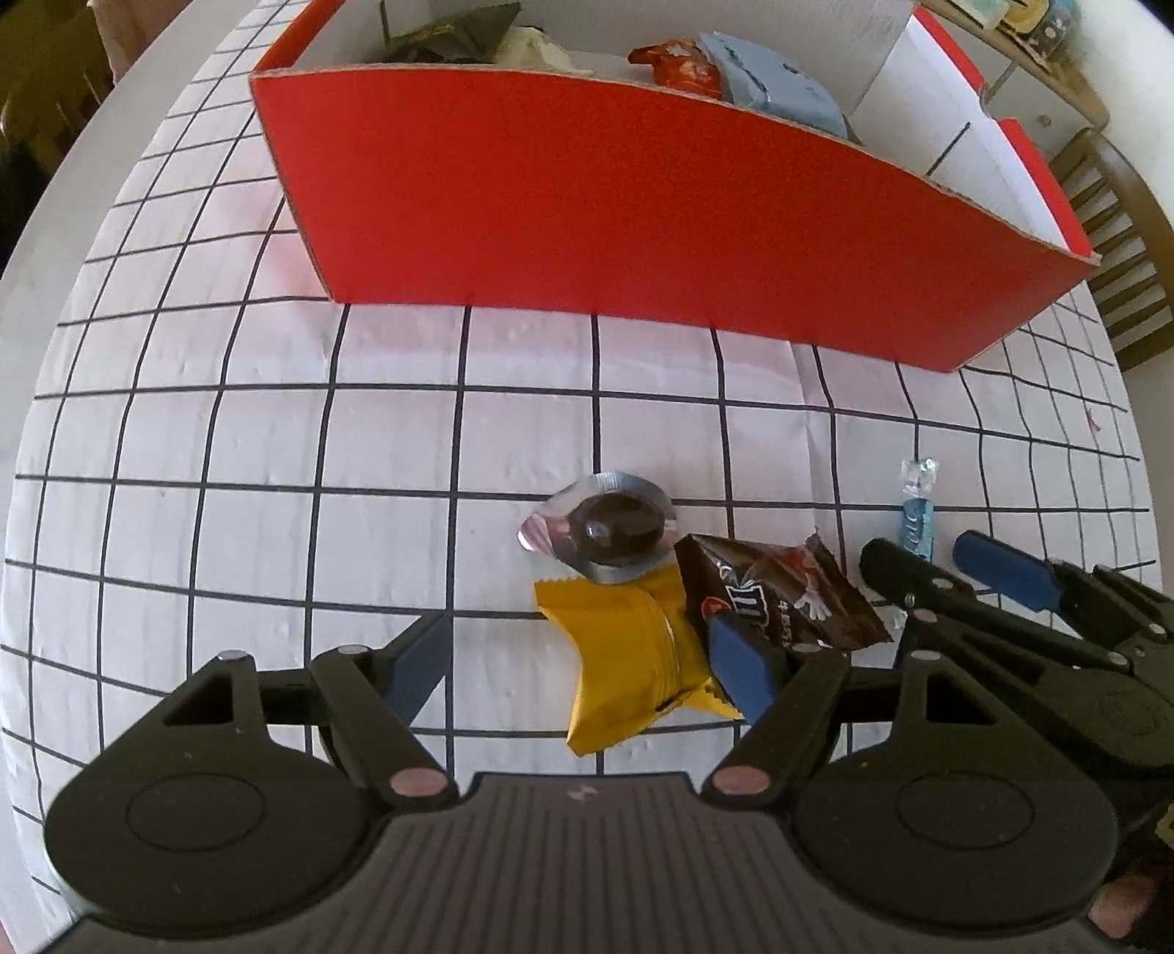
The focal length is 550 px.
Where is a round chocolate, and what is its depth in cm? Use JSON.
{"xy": [617, 528], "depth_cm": 16.6}
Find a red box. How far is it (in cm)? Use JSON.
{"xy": [430, 183], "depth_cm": 12.4}
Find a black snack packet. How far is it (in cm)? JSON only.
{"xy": [792, 591], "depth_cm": 14.0}
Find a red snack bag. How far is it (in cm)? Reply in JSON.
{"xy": [679, 64], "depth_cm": 19.9}
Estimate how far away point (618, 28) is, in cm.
22.8
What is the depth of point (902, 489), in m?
0.20
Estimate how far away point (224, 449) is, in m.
0.16
